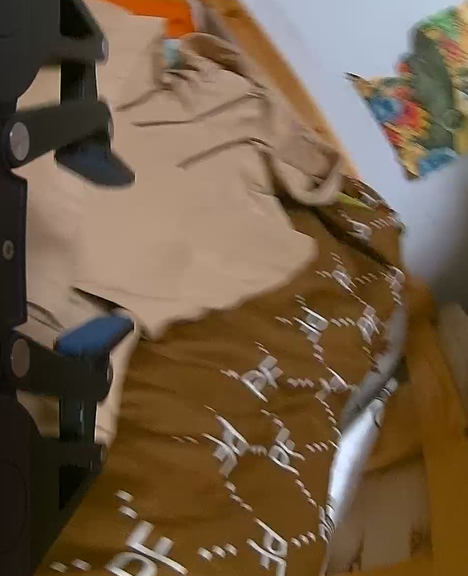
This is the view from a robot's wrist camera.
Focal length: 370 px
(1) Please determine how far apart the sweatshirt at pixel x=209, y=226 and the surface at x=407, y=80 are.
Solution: ~523 millimetres
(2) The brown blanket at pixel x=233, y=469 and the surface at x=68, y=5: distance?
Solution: I get 235 millimetres.
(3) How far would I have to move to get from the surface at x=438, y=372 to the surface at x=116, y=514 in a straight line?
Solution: Straight line: 435 millimetres.
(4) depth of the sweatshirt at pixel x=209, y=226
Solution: Roughly 378 millimetres.
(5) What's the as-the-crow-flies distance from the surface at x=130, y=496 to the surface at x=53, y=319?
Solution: About 112 millimetres.
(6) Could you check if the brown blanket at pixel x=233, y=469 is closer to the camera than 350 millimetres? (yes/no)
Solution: Yes.
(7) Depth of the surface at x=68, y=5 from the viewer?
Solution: That's 59 millimetres.
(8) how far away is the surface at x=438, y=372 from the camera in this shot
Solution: 429 millimetres, roughly.
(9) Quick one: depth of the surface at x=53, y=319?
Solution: It's about 201 millimetres away.
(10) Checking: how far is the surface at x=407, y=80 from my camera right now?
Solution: Roughly 566 millimetres.
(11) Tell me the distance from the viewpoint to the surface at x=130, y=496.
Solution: About 149 millimetres.
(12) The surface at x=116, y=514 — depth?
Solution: The depth is 136 millimetres.
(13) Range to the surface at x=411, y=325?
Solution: Around 584 millimetres.
